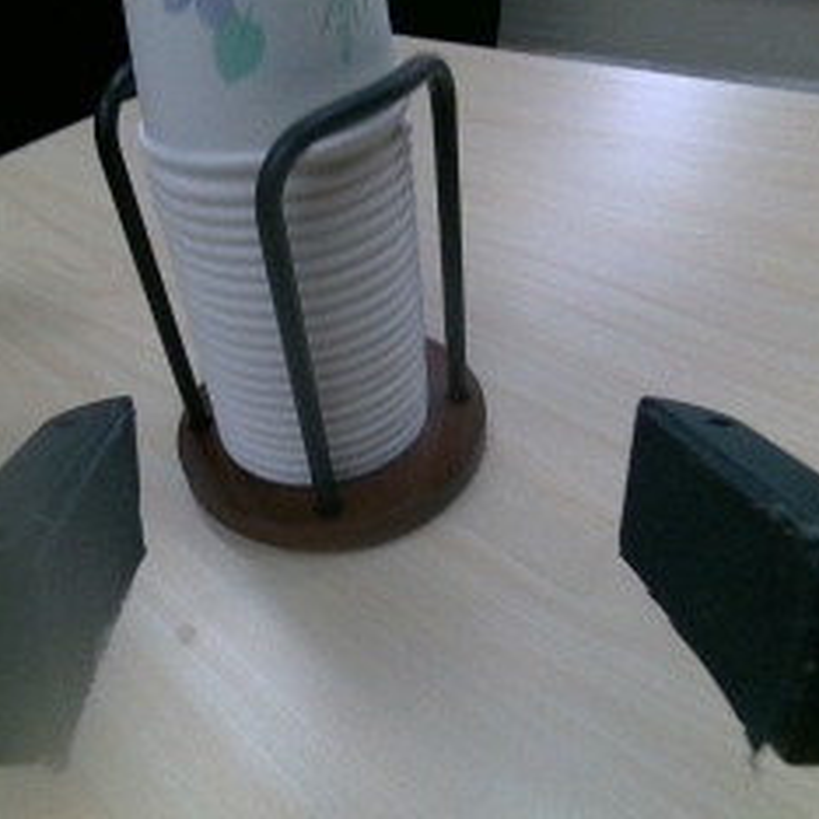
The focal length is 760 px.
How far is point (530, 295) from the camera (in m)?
0.318
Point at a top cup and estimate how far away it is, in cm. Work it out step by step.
Pixel: (253, 47)
Edges: (134, 64), (393, 64)
Size in pixels = 393 - 134 = 259 px
True size ≈ 6.0 cm
Depth = focal length · true size / size in pixels = 760 · 6.0 / 259 = 17.6 cm
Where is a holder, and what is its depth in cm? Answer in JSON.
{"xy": [327, 516], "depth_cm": 22.7}
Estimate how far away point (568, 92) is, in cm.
47.2
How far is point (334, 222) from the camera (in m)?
0.187
